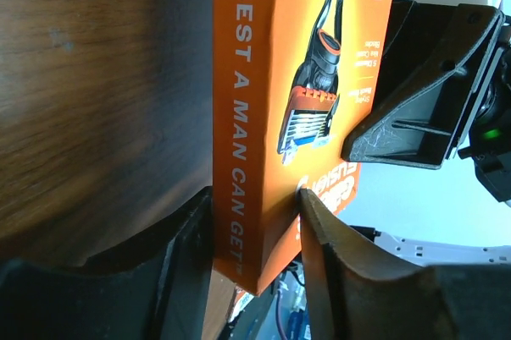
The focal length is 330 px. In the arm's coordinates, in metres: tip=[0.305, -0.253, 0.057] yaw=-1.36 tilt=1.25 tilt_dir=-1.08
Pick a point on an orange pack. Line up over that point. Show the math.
Orange pack: at (280, 86)
Spot straight below the gripper: (161, 170)
Error right in the picture ≈ -0.011 m (as if seen from straight overhead; perspective puts the point's pixel right of the landing spot)
Error up in the picture ≈ 0.058 m
Picture right, in the arm's axes = (cos(yaw), sin(yaw)) = (cos(-1.36), sin(-1.36)) = (0.209, -0.978)
Picture up, in the arm's axes = (-sin(yaw), cos(yaw)) = (0.978, 0.209)
Move = error right × picture right + error up × picture up = -0.011 × (0.209, -0.978) + 0.058 × (0.978, 0.209) = (0.054, 0.023) m
Target = tip + move = (0.305, -0.253) + (0.054, 0.023) = (0.359, -0.230) m
Length of the move = √(0.054² + 0.023²) = 0.059 m
Lined up before the move (within 0.02 m)? 0.059 ≥ 0.02, so no
